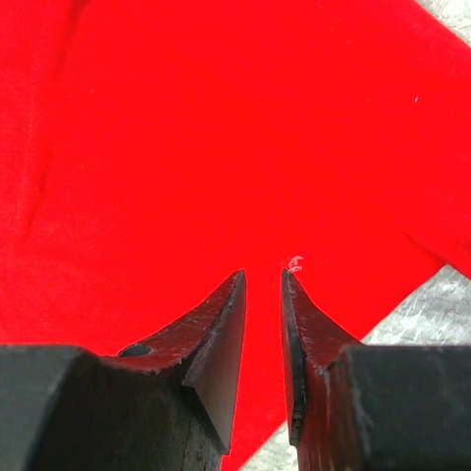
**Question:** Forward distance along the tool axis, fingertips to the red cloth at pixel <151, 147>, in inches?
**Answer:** 4.4 in

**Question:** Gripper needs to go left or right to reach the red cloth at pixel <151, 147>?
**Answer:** Left

